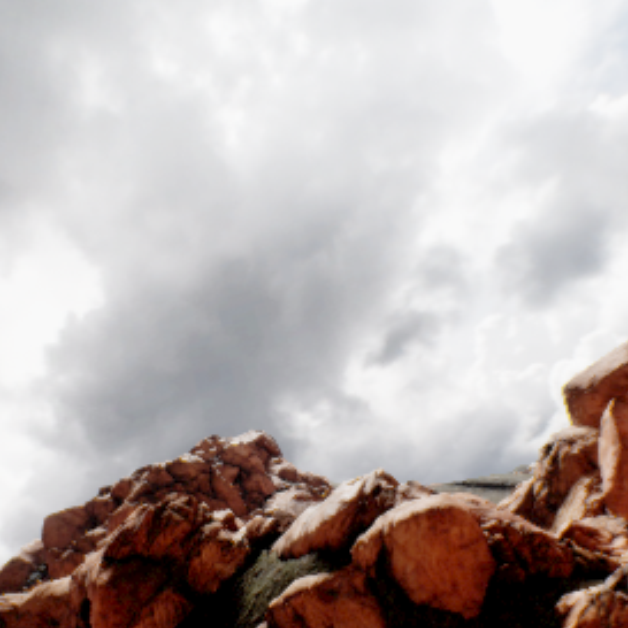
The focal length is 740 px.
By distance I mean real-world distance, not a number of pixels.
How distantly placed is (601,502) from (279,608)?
40653mm

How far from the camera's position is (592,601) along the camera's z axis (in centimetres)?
2741

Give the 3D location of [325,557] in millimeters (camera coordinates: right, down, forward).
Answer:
(436, 13544, 39369)

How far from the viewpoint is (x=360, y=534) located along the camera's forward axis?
3812 cm

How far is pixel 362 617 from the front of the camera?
3357 cm

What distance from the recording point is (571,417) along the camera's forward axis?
257ft

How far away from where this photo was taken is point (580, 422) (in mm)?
76315

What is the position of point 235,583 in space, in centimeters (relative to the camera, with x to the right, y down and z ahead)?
(-504, 1696, 4417)

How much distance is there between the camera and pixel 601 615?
26688mm

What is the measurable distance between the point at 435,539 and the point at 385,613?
433 centimetres

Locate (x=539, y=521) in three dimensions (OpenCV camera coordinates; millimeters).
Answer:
(21908, 21095, 73897)

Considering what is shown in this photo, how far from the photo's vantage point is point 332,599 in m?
35.4

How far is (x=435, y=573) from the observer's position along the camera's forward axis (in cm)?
3215

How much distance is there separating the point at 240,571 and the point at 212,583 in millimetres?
2243

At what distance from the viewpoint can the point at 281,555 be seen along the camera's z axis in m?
42.0
